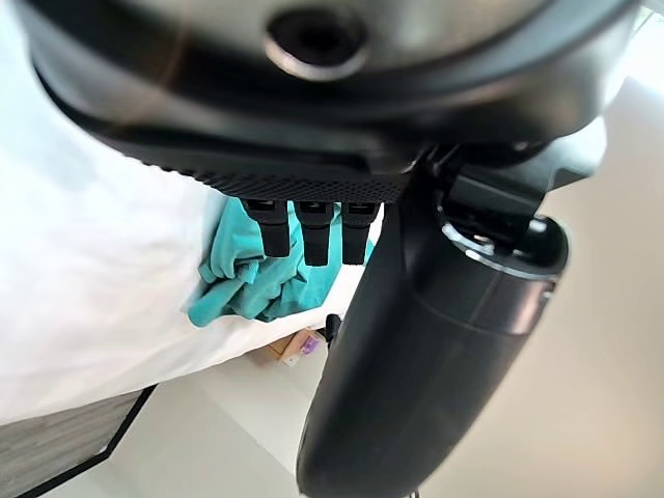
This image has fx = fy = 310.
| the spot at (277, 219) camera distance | 15.3 cm |
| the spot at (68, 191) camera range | 17.8 cm |
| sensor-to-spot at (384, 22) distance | 4.7 cm |
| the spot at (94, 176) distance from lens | 18.2 cm |
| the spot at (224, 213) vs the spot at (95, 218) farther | the spot at (224, 213) |
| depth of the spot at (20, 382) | 22.9 cm |
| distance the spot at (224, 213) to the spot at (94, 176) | 10.2 cm |
